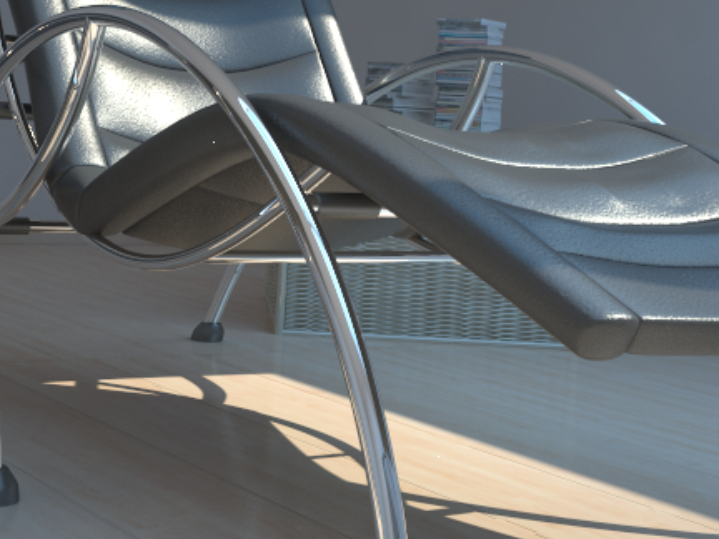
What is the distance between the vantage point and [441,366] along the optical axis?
3250mm

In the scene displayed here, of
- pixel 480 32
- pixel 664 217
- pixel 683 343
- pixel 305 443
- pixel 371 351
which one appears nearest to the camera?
pixel 683 343

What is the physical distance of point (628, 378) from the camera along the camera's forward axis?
3268 millimetres

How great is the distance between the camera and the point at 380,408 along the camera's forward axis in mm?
1602

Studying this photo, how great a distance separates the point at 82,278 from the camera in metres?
4.43

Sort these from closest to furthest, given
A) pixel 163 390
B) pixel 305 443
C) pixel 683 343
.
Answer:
pixel 683 343
pixel 305 443
pixel 163 390

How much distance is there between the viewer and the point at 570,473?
2320mm

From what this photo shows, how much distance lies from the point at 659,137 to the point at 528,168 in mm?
314

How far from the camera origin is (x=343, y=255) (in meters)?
2.19

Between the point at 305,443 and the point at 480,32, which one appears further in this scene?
the point at 480,32

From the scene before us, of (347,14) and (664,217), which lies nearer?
(664,217)

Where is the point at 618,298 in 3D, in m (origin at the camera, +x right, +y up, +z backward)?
(0.26, -0.03, -1.51)

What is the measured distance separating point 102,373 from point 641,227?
141 centimetres

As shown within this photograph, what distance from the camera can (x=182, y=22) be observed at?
8.90ft

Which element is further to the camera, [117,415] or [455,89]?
[455,89]

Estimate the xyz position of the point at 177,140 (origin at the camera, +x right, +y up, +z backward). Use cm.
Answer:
(-25, 18, -200)

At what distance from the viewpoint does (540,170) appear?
6.18 ft

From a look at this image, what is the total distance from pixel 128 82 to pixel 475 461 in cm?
87

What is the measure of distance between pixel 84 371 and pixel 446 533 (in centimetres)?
117

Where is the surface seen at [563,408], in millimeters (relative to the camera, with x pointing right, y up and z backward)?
(387, -263, -2860)

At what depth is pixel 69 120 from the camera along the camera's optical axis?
7.28 feet

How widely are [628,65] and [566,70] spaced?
194 cm

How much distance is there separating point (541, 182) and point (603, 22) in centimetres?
269
